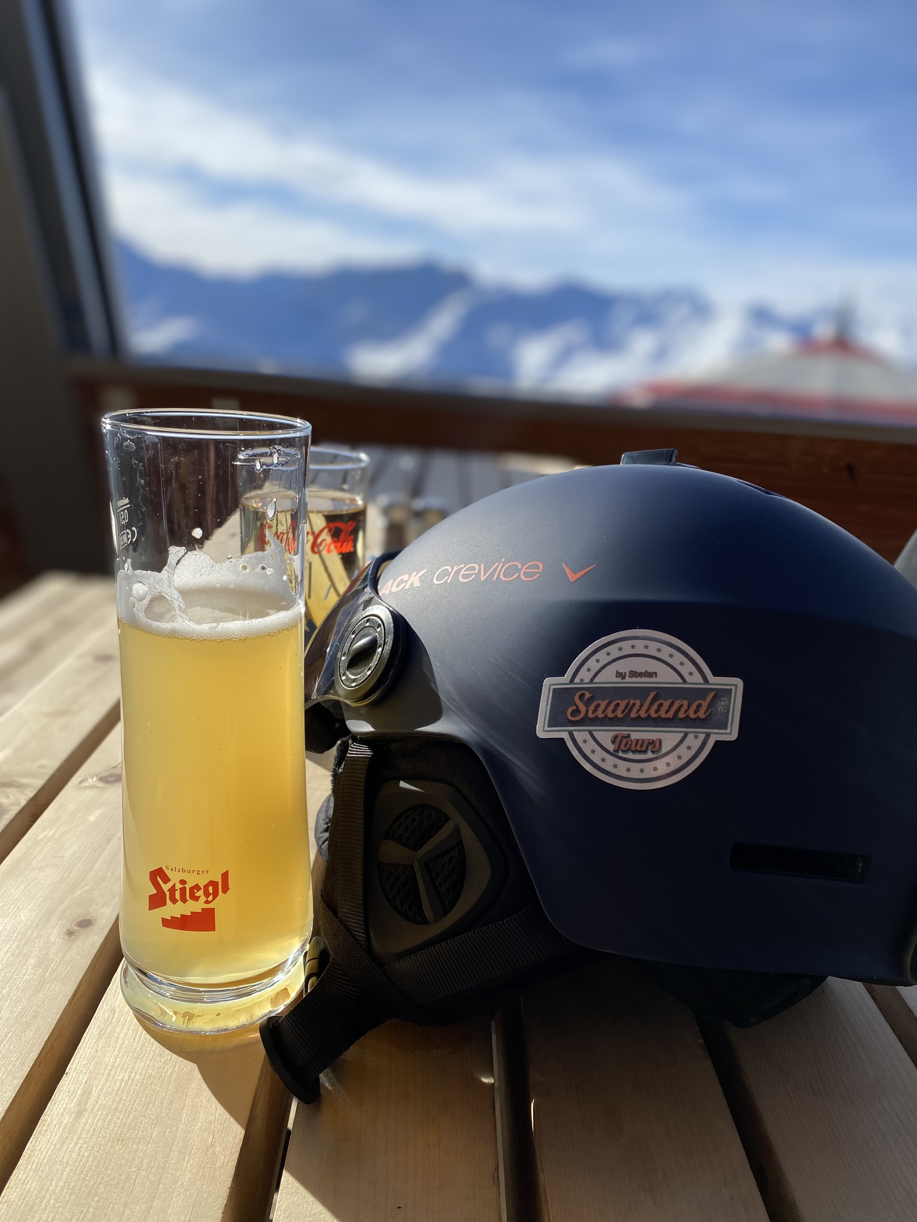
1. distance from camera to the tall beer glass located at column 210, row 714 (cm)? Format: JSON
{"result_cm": 38.6}
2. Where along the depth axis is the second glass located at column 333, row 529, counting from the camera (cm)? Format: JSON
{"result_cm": 62.0}
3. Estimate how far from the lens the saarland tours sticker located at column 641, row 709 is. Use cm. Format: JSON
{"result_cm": 39.7}
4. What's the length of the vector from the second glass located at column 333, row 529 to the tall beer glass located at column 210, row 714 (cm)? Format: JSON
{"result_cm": 24.6}
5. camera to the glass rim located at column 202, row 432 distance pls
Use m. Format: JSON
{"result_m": 0.379}
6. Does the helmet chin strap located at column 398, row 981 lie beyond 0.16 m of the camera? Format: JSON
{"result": true}
